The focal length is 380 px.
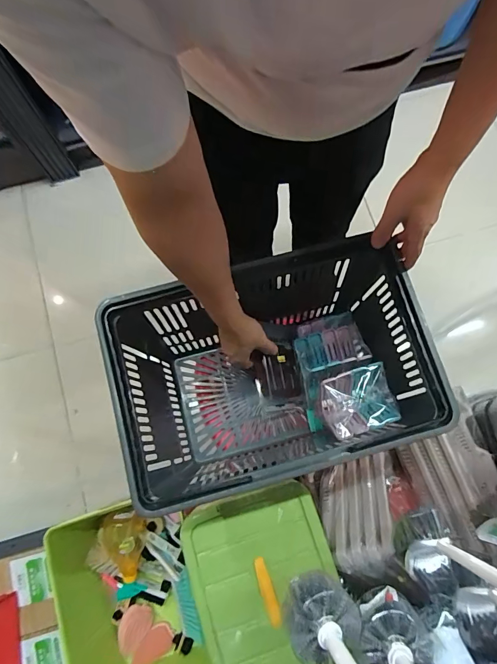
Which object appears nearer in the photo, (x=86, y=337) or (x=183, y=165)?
(x=183, y=165)

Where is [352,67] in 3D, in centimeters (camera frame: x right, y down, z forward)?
(9.4, -23.3, 35.8)

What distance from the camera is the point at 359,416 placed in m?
0.60

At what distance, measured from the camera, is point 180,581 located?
32.95 inches

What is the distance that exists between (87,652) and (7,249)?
4.285 feet

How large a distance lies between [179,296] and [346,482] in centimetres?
56.2

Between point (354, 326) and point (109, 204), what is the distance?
1221 mm

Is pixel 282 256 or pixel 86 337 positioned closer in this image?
pixel 282 256

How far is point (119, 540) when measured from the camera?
872 millimetres

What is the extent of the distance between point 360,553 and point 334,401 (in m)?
0.32

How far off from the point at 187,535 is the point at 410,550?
422mm

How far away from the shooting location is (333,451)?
52.8 cm

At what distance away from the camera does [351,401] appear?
608 mm

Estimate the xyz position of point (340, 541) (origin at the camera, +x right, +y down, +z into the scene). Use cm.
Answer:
(19.1, 43.4, 72.8)

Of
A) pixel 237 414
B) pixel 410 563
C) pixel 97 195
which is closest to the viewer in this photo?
pixel 410 563

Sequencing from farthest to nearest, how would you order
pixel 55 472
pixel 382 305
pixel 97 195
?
pixel 97 195, pixel 55 472, pixel 382 305

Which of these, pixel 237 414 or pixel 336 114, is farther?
pixel 237 414

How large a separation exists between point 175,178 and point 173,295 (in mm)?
238

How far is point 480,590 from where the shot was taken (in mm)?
434

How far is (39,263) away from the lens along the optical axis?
1441 millimetres

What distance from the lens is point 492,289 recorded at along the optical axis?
1.41 m

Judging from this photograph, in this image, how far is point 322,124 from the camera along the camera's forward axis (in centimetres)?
43.4

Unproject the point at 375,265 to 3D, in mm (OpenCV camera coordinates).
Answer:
(207, -102, 612)
